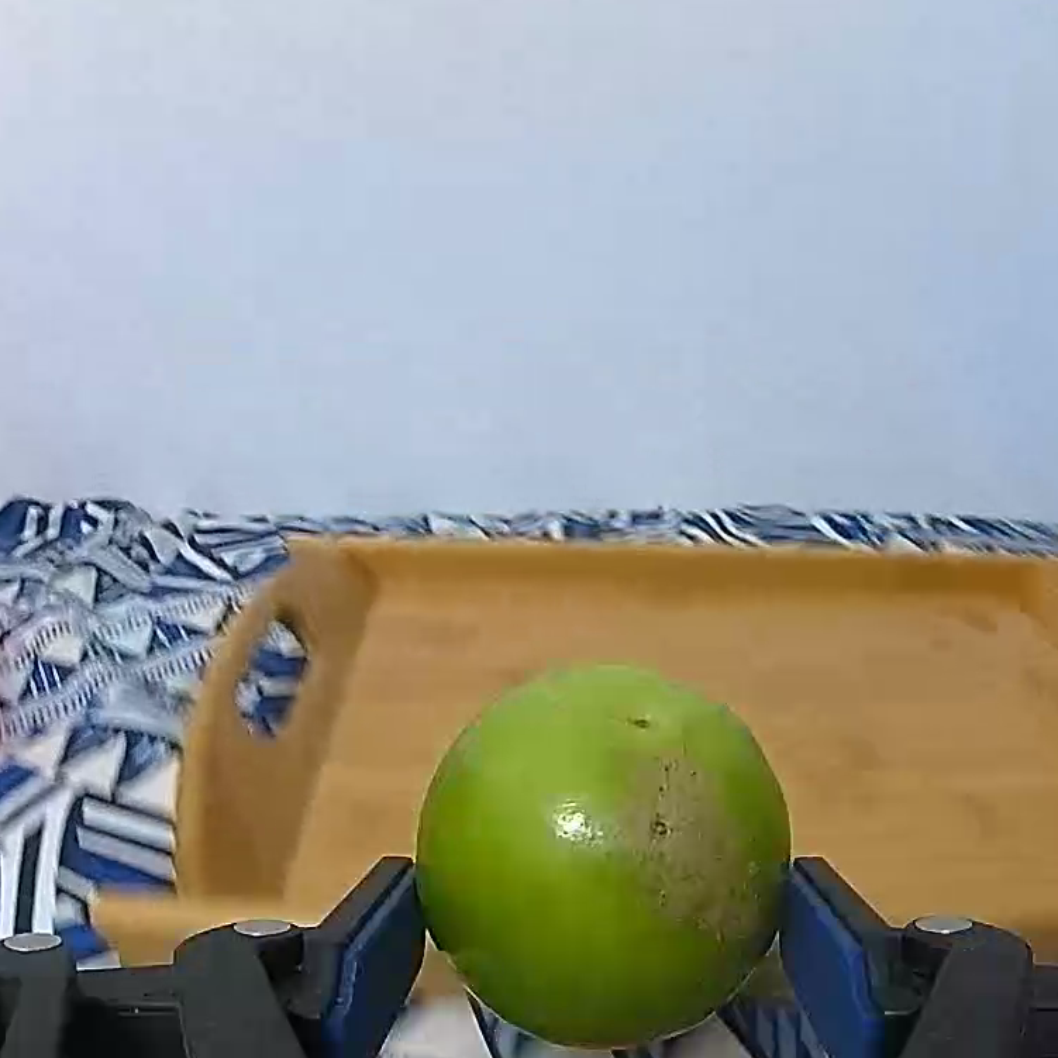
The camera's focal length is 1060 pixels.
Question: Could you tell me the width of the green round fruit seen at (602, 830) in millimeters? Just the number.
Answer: 50

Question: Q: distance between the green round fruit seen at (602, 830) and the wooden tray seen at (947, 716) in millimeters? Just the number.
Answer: 278

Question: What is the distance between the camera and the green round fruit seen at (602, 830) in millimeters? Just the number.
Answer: 127

